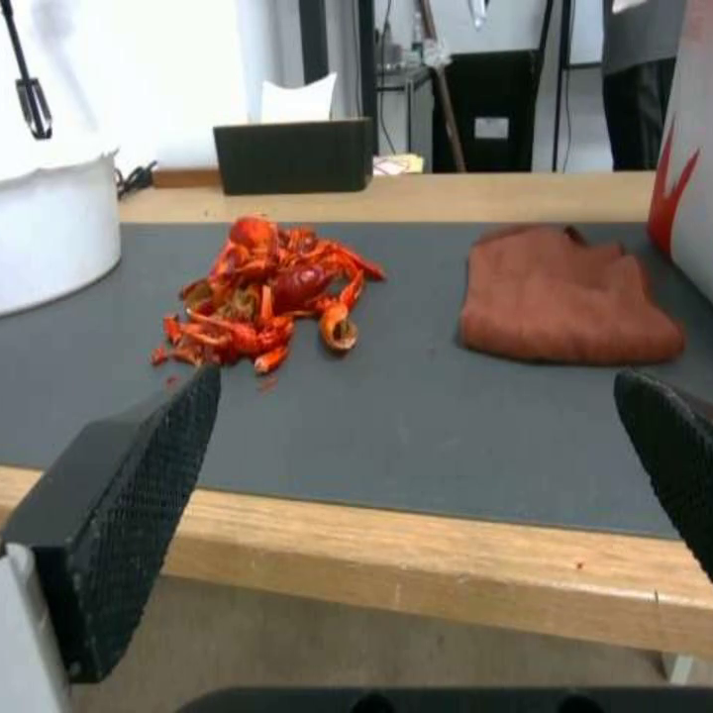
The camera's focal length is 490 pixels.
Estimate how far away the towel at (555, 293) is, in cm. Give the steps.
Physical size ≈ 14.4 cm
Opposite edges: (467, 288), (652, 300)
Apparent size = sqrt((652 - 467)^2 + (300 - 288)^2) = 185 px
Depth = focal length * physical size / apparent size = 490 * 14.4 / 185 = 38.1 cm
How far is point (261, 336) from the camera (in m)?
0.388
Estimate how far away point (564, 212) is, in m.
0.686
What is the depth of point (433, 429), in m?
0.321
